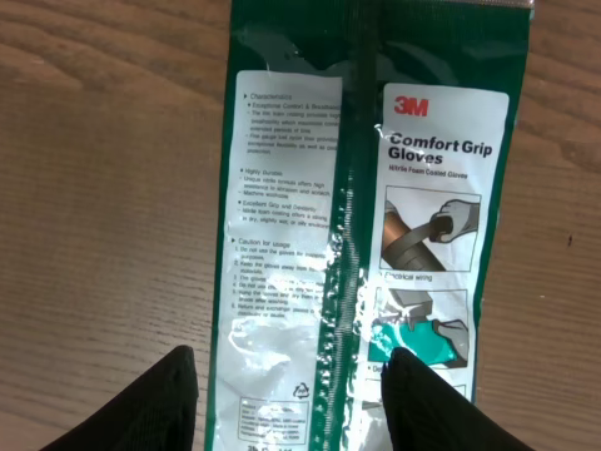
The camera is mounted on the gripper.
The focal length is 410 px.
For pointing at the glove package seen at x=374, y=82, the required shift in the wrist image is up.
The gripper's remaining advance to be level with the glove package is 12.3cm.
Seen from the wrist camera, the glove package is offset from the fingertips by 4.0cm right.
